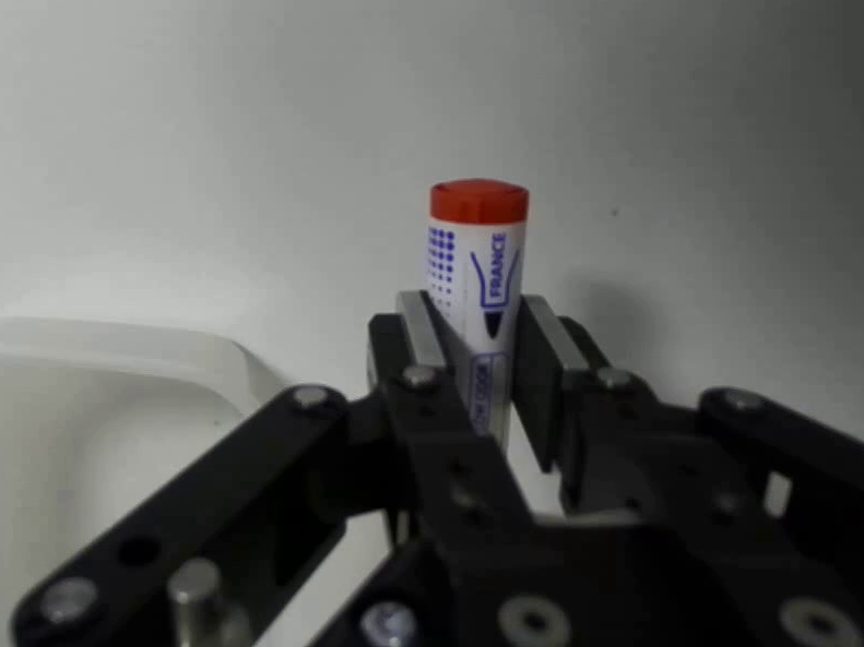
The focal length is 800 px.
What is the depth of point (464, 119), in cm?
22.1
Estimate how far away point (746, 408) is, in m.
0.123
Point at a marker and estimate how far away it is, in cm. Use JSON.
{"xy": [474, 263], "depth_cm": 15.8}
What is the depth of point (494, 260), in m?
0.158
